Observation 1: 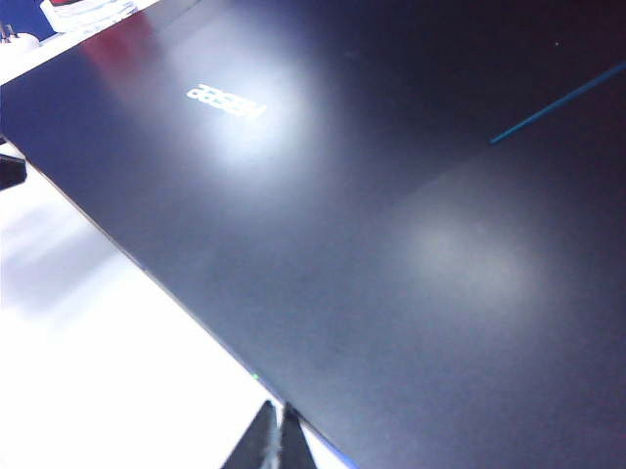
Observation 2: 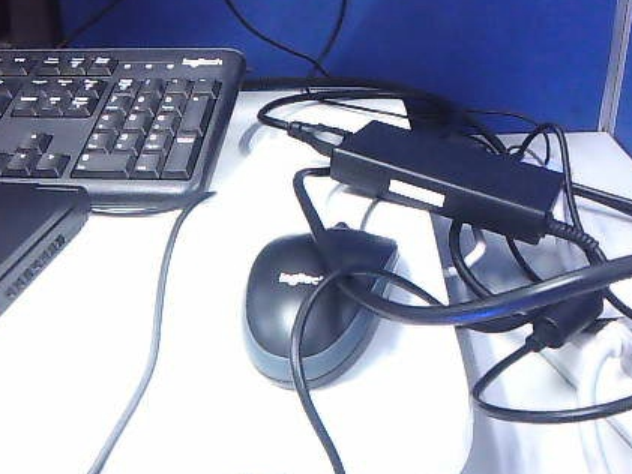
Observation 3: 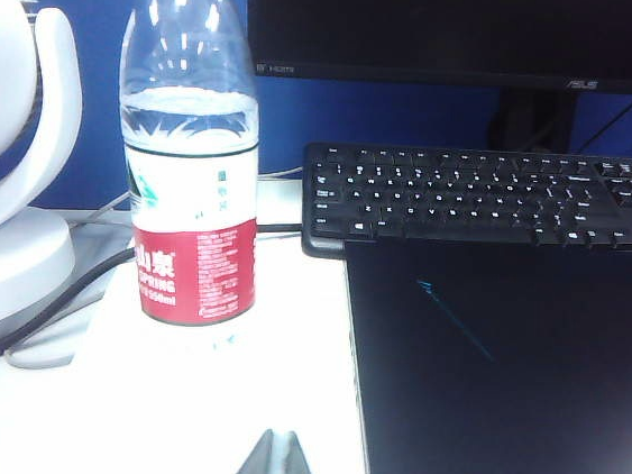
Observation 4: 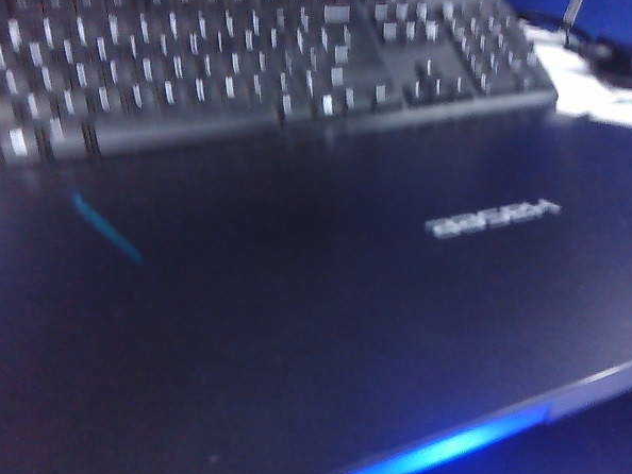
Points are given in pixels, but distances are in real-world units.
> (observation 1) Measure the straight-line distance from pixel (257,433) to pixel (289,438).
about 0.6 cm
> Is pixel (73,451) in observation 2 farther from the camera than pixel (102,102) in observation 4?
nope
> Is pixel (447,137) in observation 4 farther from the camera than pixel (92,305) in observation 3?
nope
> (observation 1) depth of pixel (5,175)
about 21.4 cm
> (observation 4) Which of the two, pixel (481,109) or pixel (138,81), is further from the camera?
pixel (481,109)
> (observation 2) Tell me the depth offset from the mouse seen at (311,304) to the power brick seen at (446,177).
about 13.1 cm
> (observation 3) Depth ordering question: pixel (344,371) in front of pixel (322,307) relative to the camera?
yep
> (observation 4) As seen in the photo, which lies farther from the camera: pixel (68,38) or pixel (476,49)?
pixel (476,49)
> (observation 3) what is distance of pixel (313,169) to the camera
about 47.3 cm
